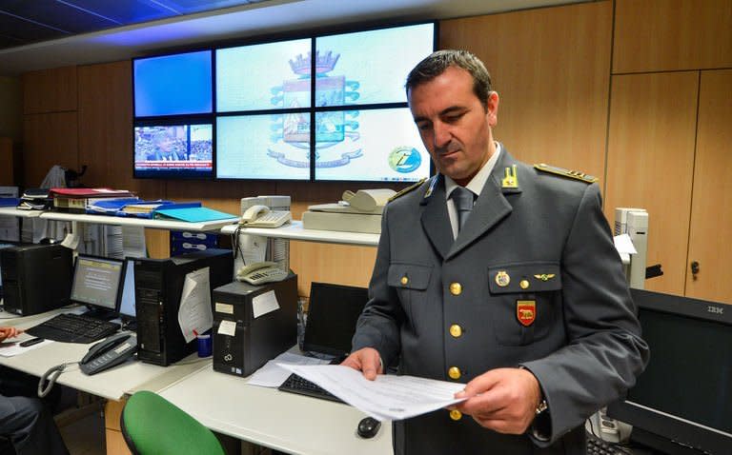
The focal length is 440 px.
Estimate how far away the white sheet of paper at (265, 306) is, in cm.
175.2
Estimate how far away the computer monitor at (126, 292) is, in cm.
226.8
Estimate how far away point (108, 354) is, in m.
1.801
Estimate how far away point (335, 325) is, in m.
1.847
